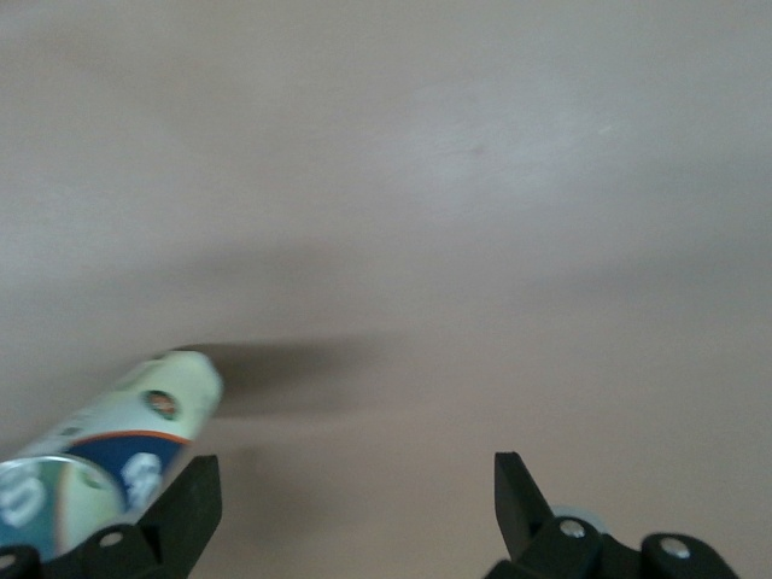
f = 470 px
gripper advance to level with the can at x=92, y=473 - 3.4in
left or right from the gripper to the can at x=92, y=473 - left
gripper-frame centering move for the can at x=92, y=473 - left: 6.0in, down: 2.0in
